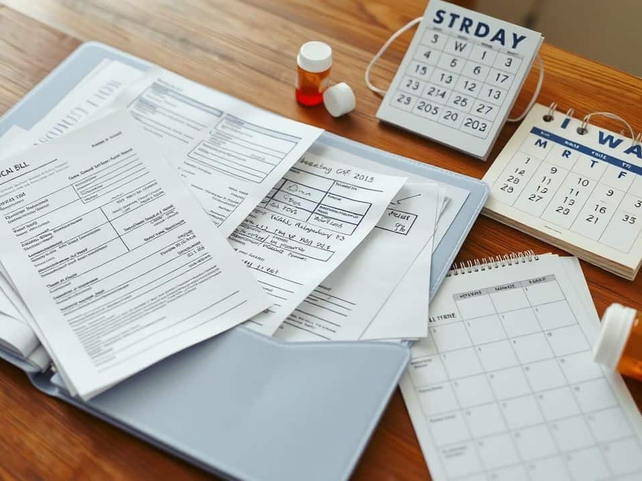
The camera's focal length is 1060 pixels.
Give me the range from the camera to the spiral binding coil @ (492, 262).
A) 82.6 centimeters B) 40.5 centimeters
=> A
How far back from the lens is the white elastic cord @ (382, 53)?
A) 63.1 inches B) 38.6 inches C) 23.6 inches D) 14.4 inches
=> B
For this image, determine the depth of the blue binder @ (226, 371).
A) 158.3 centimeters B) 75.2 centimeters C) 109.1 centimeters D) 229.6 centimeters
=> B
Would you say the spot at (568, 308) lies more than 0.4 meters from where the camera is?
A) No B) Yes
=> B
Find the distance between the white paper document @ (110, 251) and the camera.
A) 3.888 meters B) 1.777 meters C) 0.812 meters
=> C
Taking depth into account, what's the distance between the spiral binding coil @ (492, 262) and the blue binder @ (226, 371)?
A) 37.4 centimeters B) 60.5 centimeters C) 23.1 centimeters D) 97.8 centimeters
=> C
